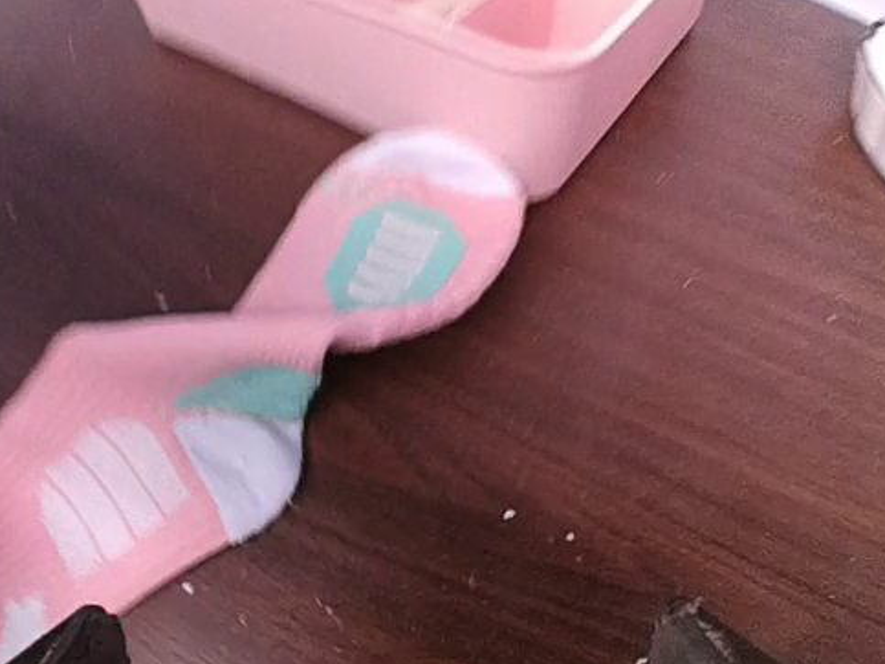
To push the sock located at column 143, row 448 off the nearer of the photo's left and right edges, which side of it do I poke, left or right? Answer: right
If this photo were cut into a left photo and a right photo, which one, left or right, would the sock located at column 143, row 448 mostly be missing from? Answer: right
